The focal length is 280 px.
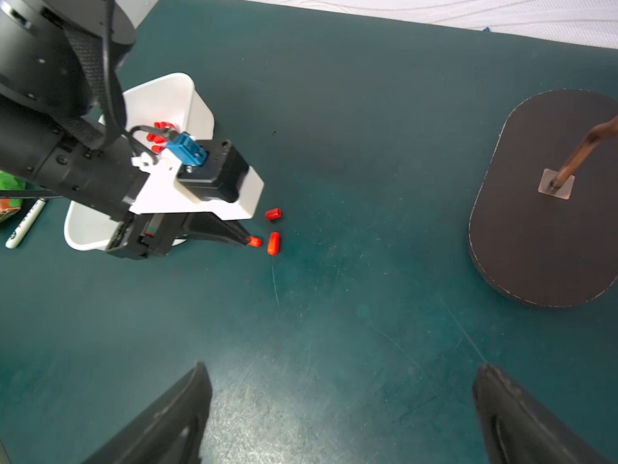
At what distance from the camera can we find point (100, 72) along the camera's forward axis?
182mm

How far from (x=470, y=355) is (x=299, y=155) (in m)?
0.303

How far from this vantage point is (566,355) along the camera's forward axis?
0.213 m

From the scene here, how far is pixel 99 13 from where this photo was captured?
17.1cm

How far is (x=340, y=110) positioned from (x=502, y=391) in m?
0.387

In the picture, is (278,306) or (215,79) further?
(215,79)

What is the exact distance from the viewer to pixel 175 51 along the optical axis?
2.021 feet

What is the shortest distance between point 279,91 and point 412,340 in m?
0.398

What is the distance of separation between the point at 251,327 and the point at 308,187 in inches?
6.88

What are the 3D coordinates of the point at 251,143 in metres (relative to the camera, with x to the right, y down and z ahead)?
(-0.086, -0.127, 0.433)

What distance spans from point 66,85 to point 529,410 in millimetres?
277

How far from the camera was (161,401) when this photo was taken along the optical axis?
0.086 meters

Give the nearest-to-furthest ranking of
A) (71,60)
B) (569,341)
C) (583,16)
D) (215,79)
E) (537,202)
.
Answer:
(71,60), (569,341), (537,202), (583,16), (215,79)

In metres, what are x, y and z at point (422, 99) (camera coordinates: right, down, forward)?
(0.154, -0.167, 0.359)

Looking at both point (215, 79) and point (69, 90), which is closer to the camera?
point (69, 90)

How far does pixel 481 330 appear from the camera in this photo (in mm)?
241

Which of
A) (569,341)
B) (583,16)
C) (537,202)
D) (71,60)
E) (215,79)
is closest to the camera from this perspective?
(71,60)

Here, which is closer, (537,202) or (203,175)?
(203,175)

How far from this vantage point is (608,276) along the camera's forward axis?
0.678 ft

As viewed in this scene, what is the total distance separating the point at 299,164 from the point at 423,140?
0.166 m

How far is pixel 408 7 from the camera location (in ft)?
1.380

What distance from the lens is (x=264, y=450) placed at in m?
0.269

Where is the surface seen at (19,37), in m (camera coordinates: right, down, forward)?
(-0.162, -0.101, 0.171)
